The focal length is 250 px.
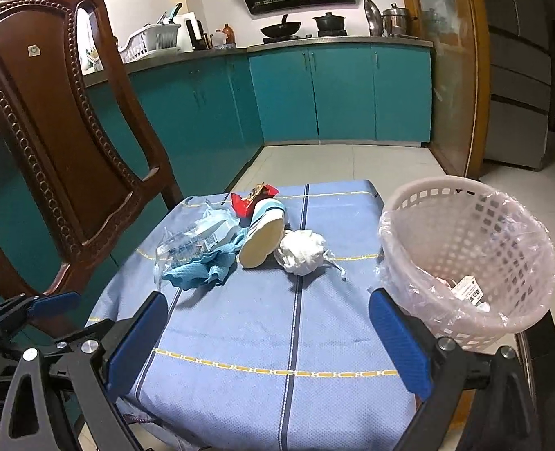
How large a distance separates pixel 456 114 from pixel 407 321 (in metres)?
1.489

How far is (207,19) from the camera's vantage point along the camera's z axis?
1656 mm

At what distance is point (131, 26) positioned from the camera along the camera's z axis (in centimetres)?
101.4

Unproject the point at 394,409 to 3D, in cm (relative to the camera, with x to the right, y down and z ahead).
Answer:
(10.4, 16.2, 16.0)

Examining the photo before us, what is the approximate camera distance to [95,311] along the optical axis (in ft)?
0.878

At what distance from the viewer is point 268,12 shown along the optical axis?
1551mm

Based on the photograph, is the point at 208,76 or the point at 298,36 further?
the point at 298,36

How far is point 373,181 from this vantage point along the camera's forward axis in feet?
4.211

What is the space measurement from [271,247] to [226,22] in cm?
231.0

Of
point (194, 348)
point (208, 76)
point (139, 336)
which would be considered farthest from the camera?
point (208, 76)

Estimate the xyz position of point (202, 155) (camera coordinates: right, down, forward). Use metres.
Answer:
(-0.346, -0.323, 1.105)

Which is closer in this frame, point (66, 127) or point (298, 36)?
point (66, 127)

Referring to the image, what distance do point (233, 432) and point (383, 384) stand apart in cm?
14.4

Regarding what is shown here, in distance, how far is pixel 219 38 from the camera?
159.0 centimetres

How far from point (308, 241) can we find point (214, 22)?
2.383 meters

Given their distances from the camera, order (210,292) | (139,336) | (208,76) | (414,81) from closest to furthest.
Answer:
(139,336)
(210,292)
(208,76)
(414,81)

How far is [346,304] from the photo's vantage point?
0.261m

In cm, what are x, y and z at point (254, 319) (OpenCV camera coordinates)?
(-2.5, 10.6, 27.2)

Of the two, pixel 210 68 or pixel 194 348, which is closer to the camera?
pixel 194 348

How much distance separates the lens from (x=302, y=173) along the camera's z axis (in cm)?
146.1

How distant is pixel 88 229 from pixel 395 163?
1.564 meters

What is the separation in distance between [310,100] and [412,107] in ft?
2.360

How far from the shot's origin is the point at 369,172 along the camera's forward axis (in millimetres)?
1365
